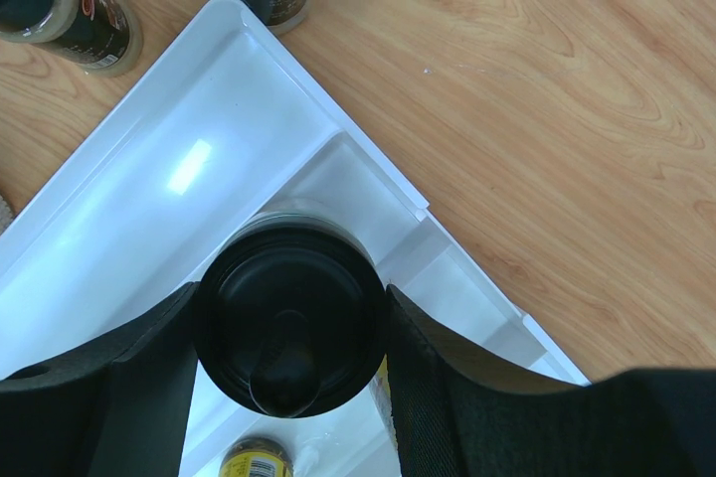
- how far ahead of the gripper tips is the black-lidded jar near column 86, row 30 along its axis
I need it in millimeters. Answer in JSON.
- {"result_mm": 95}
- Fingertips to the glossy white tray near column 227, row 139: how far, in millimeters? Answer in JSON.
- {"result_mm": 118}
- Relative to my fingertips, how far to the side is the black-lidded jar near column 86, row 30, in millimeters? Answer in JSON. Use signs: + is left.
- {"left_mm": 86}
